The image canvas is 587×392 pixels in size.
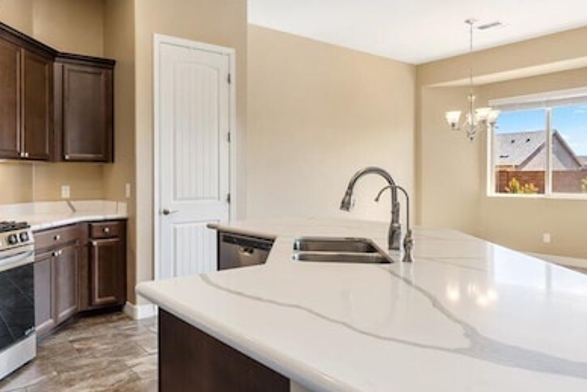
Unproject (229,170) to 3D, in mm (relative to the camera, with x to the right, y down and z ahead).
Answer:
(-626, -246, 4089)

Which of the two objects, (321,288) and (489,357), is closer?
(489,357)

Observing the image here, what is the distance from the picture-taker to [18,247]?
2460 mm

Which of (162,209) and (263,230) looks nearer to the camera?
(263,230)

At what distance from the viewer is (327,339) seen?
86cm

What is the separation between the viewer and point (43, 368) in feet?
8.44

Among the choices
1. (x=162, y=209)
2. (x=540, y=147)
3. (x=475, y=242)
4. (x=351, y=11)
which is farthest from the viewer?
(x=540, y=147)

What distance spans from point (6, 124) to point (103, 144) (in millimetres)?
885

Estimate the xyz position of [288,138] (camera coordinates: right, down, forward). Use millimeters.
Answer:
(-99, -715, 5449)

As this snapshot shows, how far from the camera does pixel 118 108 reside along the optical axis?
12.2ft

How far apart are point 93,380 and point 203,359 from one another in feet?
5.89

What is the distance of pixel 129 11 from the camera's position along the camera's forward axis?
355 centimetres

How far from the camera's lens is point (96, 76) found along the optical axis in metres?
3.67

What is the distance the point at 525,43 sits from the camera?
6127 millimetres

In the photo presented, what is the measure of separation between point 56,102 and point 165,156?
3.44ft

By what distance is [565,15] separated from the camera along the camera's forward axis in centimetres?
526

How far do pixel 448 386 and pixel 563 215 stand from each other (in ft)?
22.1

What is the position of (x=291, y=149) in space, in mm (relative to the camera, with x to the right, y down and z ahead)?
(-62, -587, 5482)

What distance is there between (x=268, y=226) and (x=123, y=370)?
1284 millimetres

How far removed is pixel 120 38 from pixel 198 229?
1.86 meters

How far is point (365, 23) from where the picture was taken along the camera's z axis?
5.20 m

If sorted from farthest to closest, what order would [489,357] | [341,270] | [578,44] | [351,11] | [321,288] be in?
[578,44]
[351,11]
[341,270]
[321,288]
[489,357]

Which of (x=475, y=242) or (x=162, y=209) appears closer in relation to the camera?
(x=475, y=242)
